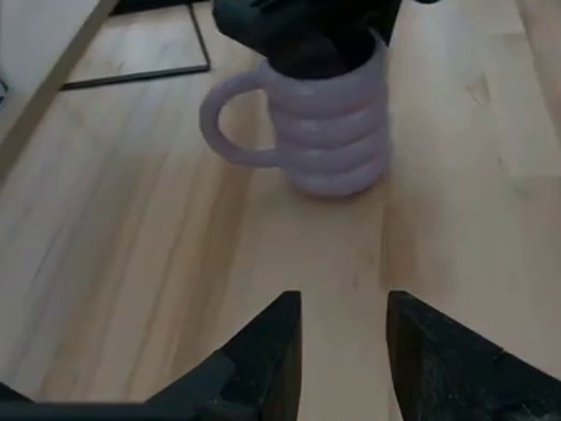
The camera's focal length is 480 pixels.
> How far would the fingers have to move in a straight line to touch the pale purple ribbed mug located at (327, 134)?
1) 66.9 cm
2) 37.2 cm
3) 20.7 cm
3
